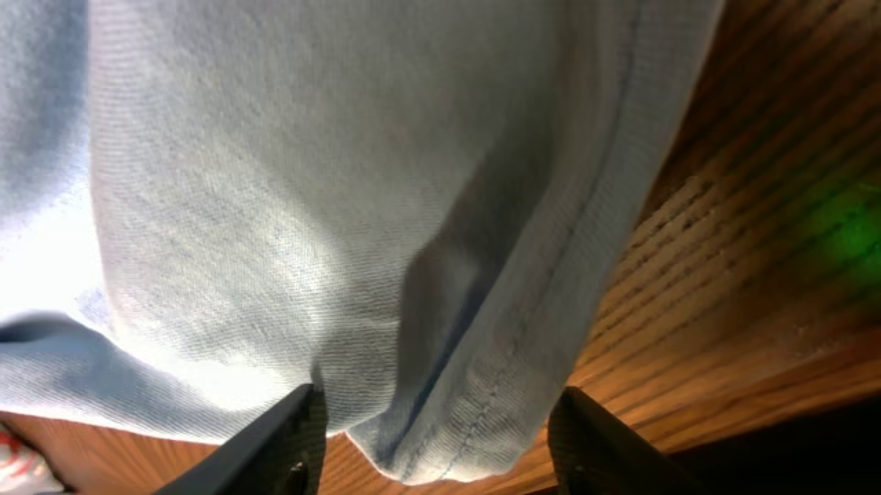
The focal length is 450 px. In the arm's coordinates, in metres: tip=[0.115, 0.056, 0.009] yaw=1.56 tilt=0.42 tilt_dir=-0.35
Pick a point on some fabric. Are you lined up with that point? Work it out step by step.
Fabric: at (325, 184)
Spot straight below the gripper: (435, 409)
Error right in the image ~ -0.022 m
Error up in the image ~ 0.043 m
Image right, in the arm's axes = (cos(yaw), sin(yaw)) = (cos(1.56), sin(1.56)) = (0.011, 1.000)
Image up, in the arm's axes = (-sin(yaw), cos(yaw)) = (-1.000, 0.011)
Move = error right * image right + error up * image up = -0.022 * (0.011, 1.000) + 0.043 * (-1.000, 0.011) = (-0.043, -0.022) m
New position = tip + move = (0.115, 0.056) + (-0.043, -0.022) = (0.072, 0.034) m
Length of the move = sqrt((-0.043)**2 + (-0.022)**2) = 0.048 m
Lined up (within 0.02 m)? 0.048 >= 0.02, so no
